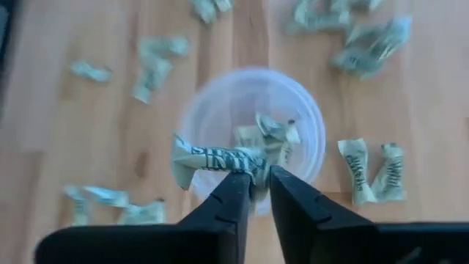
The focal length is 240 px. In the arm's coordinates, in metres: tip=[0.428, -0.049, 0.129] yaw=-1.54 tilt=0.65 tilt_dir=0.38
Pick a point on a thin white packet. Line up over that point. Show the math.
Thin white packet: at (352, 147)
Spot straight below the gripper: (285, 184)
Error right in the picture: about 0.065 m
Error up in the picture: about 0.034 m
Picture right, in the arm's axes = (cos(yaw), sin(yaw)) = (cos(-1.54), sin(-1.54)) = (0.031, -1.000)
Picture up, in the arm's axes = (-sin(yaw), cos(yaw)) = (1.000, 0.031)
Move = error right * picture right + error up * picture up = 0.065 * (0.031, -1.000) + 0.034 * (1.000, 0.031) = (0.036, -0.064) m
Target = tip + move = (0.428, -0.049) + (0.036, -0.064) = (0.464, -0.113) m
Distance to move = sqrt(0.036^2 + (-0.064)^2) = 0.073 m
Lined up already (within 0.02 m)? 0.073 >= 0.02, so no
